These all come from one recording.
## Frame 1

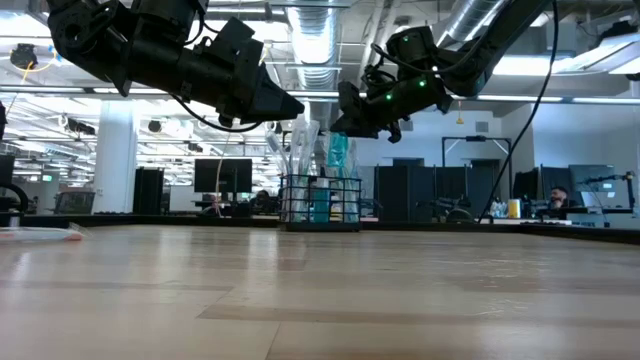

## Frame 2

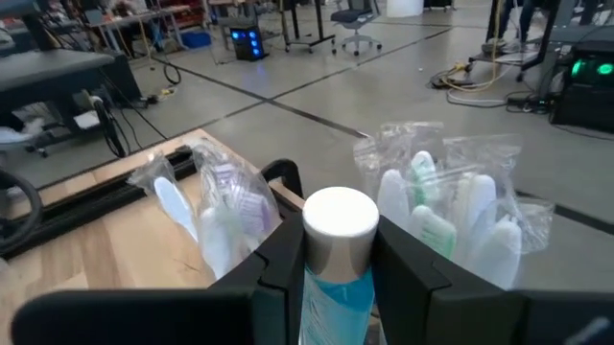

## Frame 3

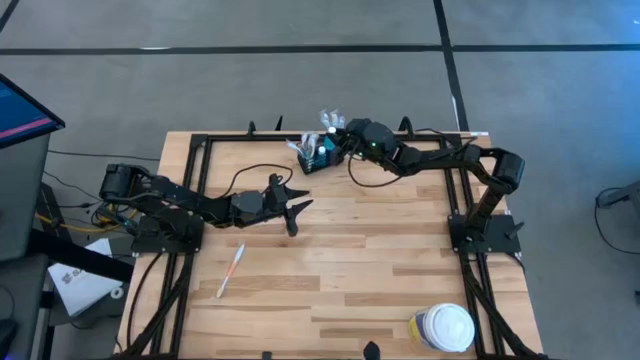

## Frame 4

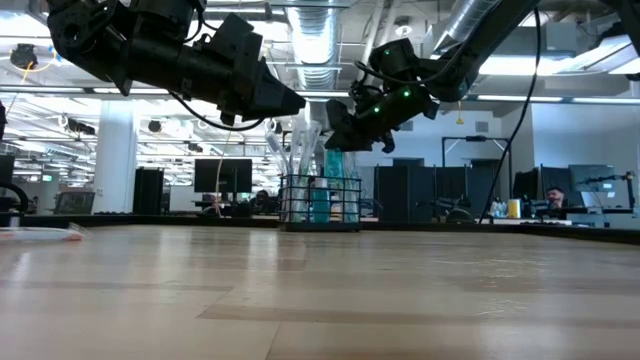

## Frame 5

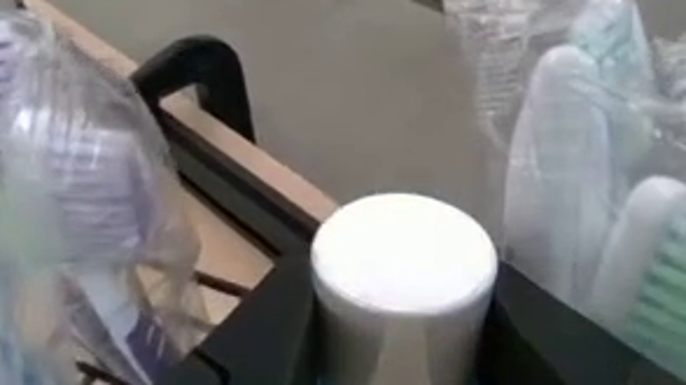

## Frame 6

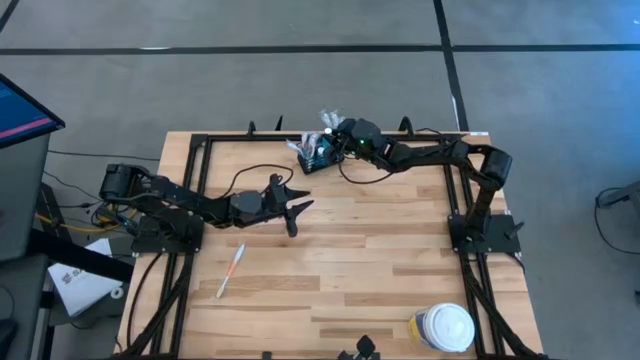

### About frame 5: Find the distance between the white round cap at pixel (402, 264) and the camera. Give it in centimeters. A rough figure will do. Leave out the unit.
9

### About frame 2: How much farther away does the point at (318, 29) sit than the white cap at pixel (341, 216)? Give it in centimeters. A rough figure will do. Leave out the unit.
459

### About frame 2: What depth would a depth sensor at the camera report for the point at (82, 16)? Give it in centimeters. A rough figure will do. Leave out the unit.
453

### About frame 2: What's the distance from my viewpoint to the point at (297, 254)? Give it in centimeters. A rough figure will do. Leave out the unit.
7

